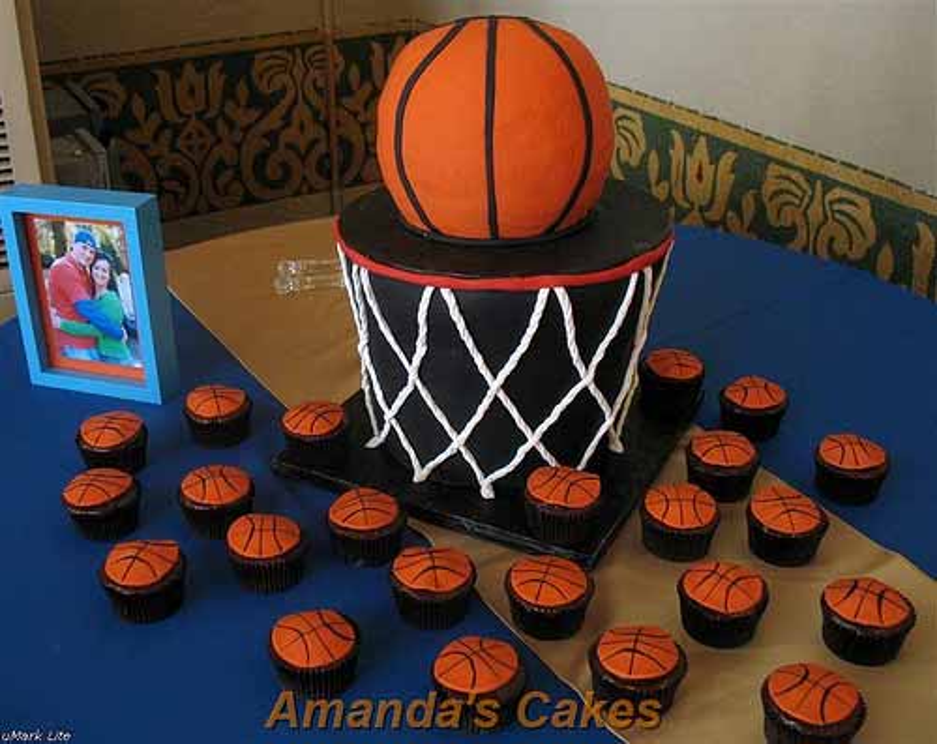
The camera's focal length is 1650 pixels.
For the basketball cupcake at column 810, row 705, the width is 7.1 cm.
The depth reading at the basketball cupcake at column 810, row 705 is 111.2 cm.
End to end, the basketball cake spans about 37.8 cm.
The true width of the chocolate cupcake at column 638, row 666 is 6.8 cm.
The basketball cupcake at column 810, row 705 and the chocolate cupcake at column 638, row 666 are 12.0 cm apart.
